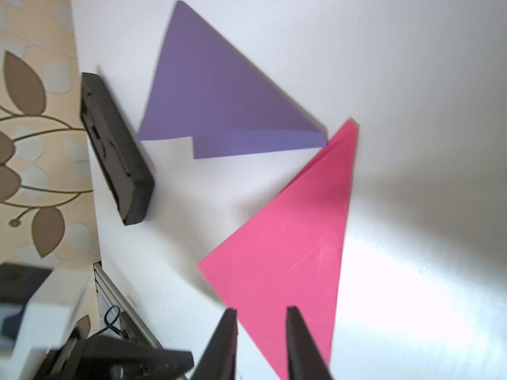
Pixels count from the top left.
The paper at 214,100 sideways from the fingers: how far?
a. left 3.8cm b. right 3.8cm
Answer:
a
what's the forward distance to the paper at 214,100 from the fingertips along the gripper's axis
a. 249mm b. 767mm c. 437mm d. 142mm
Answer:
d
